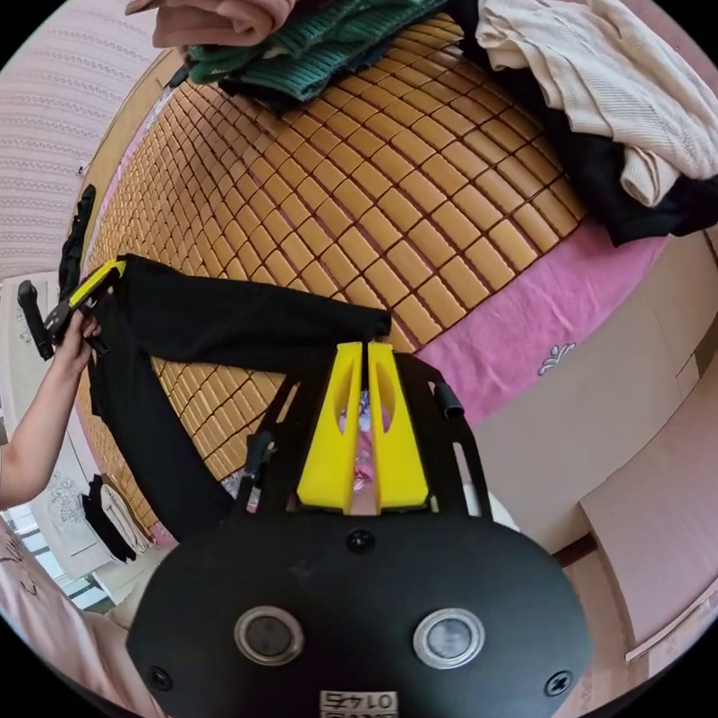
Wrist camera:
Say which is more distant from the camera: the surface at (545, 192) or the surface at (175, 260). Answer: surface at (175, 260)
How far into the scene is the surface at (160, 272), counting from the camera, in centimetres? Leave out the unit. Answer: 31.0
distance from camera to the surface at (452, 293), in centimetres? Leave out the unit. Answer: 19.2
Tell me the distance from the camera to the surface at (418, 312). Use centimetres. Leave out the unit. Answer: 20.5
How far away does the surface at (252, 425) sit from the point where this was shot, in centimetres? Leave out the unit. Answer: 29.9
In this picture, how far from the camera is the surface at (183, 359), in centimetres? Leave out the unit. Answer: 32.0
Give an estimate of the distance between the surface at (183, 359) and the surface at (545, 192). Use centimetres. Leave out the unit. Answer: 47.2
